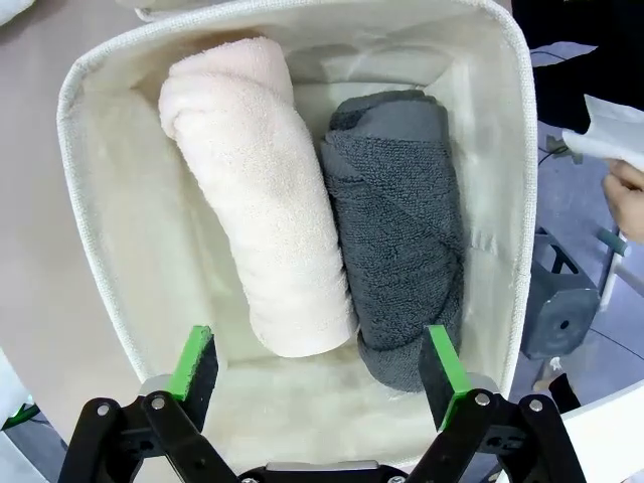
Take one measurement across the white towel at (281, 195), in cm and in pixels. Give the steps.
Actual size ≈ 6.0 cm
Endpoints: (218, 216), (322, 182)
Apparent size = sqrt((322 - 218)^2 + (216 - 182)^2) = 109 px
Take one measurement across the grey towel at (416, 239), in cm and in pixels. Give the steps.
Actual size ≈ 7.6 cm
Endpoints: (342, 251), (462, 232)
Apparent size = sqrt((462 - 342)^2 + (251 - 232)^2) = 121 px
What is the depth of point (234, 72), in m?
0.157
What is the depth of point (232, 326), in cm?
30.9
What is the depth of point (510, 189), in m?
0.178
